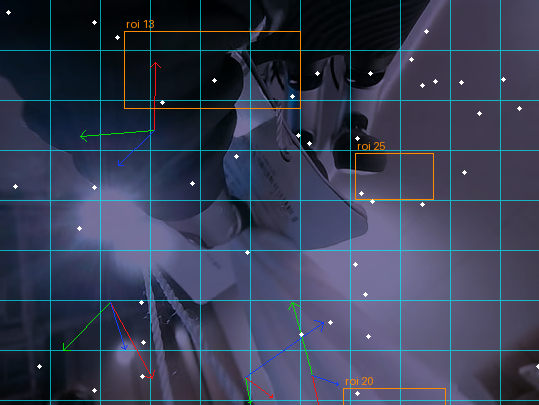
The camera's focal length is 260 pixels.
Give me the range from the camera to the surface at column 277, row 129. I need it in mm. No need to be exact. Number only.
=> 124
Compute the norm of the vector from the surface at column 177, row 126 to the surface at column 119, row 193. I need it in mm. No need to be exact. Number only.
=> 33
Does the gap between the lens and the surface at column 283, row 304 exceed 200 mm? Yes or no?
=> no
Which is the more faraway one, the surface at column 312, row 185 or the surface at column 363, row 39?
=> surface at column 312, row 185
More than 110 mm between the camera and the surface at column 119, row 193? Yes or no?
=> no
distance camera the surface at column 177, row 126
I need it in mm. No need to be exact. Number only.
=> 68
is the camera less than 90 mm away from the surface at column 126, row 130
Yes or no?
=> yes
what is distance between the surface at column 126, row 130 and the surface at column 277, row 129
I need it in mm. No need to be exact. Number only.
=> 74
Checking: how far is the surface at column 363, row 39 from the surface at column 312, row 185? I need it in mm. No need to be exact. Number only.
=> 61
